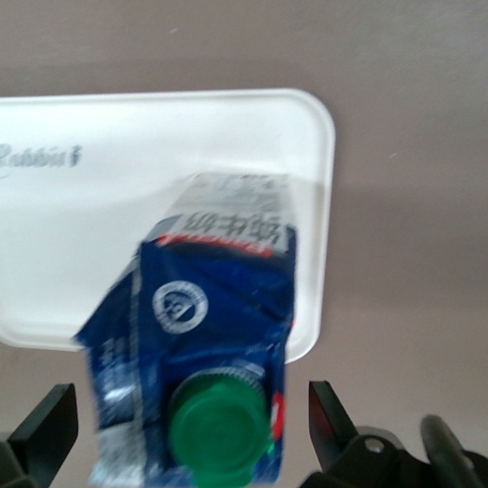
the milk carton @ (197, 356) depth estimate: 12 cm
